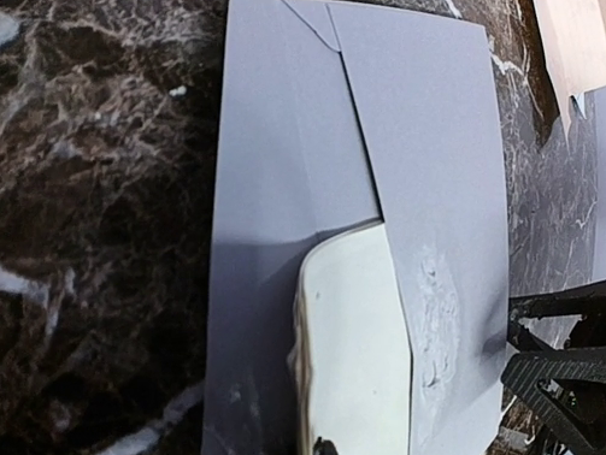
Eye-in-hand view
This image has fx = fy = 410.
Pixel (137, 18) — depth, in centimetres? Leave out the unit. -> 6.6
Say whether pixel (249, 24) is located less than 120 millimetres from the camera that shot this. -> Yes
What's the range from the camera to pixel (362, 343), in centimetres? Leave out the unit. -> 11.2
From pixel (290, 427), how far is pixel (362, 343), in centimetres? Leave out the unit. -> 3.1
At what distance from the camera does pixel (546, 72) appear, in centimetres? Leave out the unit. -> 25.9
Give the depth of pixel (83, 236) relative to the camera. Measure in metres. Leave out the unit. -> 0.064
